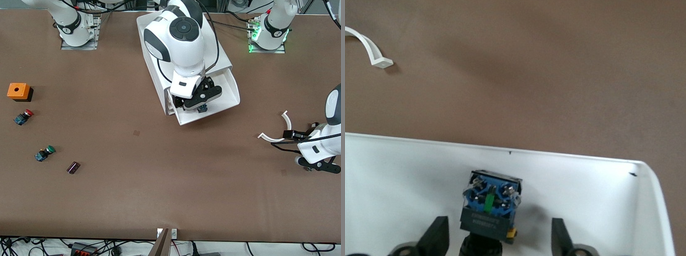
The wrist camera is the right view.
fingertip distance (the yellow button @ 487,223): 0.5 in
